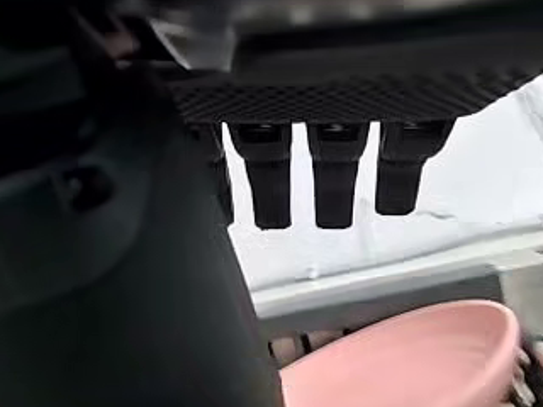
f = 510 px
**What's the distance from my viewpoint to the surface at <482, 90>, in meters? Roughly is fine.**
0.07 meters

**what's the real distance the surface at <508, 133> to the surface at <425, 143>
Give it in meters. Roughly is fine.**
0.34 meters

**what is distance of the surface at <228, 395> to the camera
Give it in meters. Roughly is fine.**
0.06 meters

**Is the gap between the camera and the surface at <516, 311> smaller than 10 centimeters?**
nope

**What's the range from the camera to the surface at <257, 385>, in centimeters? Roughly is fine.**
7 centimeters

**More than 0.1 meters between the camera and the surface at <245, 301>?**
nope

